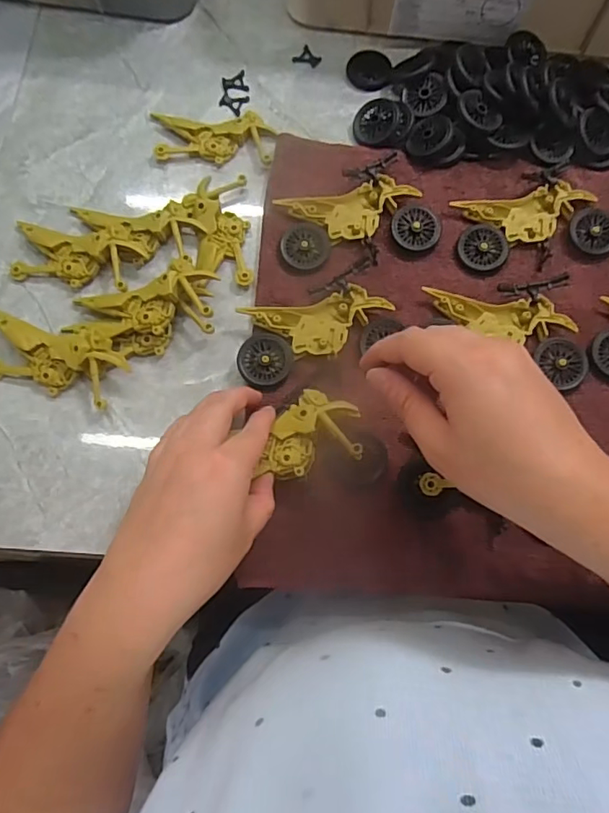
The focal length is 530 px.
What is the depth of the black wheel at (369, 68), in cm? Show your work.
Opposite edges: (345, 70), (392, 70)
Real size ≈ 4.0 cm
Size in the image = 392 - 345 = 47 px
Depth = focal length · real size / size in the image = 530 · 4.0 / 47 = 45.1 cm
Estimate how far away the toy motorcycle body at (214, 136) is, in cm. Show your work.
Opposite edges: (153, 150), (265, 149)
Real size ≈ 9.0 cm
Size in the image = √((265 - 153)² + (150 - 149)²) = 112 px
Depth = focal length · real size / size in the image = 530 · 9.0 / 112 = 42.6 cm
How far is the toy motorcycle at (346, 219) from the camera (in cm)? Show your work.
Opposite edges: (280, 251), (422, 192)
Real size ≈ 11.5 cm
Size in the image = √((422 - 280)² + (251 - 192)²) = 154 px
Depth = focal length · real size / size in the image = 530 · 11.5 / 154 = 39.6 cm
